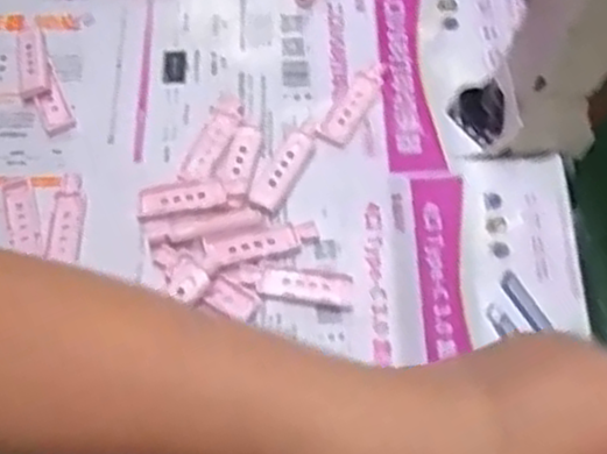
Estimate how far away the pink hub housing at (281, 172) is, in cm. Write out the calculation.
Edges: (306, 131), (257, 208)
Actual span ≈ 4.5 cm
Span in pixels = √((306 − 257)² + (208 − 131)²) = 91 px
Focal length ≈ 860 px
Depth = focal length × actual span ÷ span in pixels = 860 × 4.5 ÷ 91 = 42.5 cm
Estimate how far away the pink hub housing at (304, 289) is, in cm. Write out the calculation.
Edges: (255, 281), (353, 296)
Actual span ≈ 4.6 cm
Span in pixels = √((353 − 255)² + (296 − 281)²) = 99 px
Depth = focal length × actual span ÷ span in pixels = 860 × 4.6 ÷ 99 = 40.0 cm
